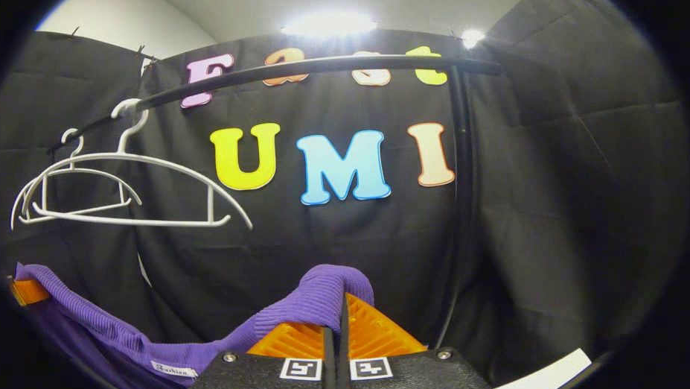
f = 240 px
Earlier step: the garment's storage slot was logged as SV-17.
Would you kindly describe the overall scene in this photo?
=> A gripper with orange fingers is at the bottom of the view, next to a purple knitted garment. Beyond it, white hangers hang from a black rail in front of dark curtains. Colourful letters on the curtain spell "Fast UMI", and bright lights shine overhead.
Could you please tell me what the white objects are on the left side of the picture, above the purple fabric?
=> They are white clothes hangers.
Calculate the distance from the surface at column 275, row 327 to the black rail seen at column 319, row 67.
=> 26.1 centimeters
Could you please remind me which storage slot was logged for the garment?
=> The garment's storage slot was logged as SV-17.
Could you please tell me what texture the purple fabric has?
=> Ribbed knit
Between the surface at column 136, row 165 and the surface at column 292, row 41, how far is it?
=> 112.1 centimeters
